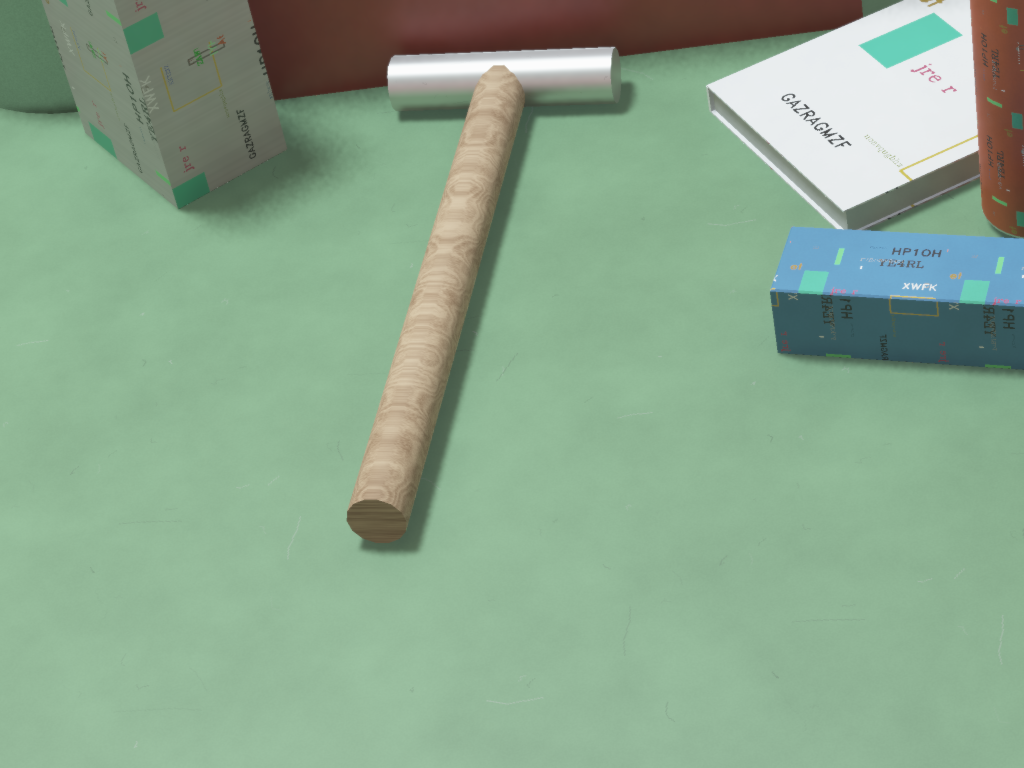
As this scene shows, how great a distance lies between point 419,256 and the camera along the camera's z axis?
121.0 centimetres

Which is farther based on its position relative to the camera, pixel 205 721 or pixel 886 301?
pixel 886 301

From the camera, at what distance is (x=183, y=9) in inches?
47.82

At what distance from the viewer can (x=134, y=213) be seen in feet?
4.171

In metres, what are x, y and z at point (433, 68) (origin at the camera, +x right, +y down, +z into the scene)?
(-0.038, -0.152, 1.278)

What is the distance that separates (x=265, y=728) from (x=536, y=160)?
1.172 ft

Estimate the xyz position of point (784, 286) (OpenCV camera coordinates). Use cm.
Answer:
(11.3, -4.0, 109.6)

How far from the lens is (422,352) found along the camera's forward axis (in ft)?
3.668

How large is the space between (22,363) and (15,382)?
0.51 inches

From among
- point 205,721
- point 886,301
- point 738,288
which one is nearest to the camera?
point 205,721

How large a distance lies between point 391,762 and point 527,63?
413 millimetres

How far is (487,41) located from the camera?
130.0 cm

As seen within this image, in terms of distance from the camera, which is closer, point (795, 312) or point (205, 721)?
point (205, 721)

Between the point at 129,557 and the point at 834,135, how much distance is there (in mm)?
373

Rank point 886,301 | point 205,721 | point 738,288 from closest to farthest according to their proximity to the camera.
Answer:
point 205,721 → point 886,301 → point 738,288

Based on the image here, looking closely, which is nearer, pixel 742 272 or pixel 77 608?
pixel 77 608

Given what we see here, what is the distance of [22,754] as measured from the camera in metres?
1.015

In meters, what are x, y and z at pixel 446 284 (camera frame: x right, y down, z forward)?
(-0.029, -0.043, 1.151)

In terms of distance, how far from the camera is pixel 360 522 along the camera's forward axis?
1064 mm

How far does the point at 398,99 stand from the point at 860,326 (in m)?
0.298

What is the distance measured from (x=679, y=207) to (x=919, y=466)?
20.8 centimetres

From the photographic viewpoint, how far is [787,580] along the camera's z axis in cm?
101.9

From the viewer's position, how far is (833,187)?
1173 mm
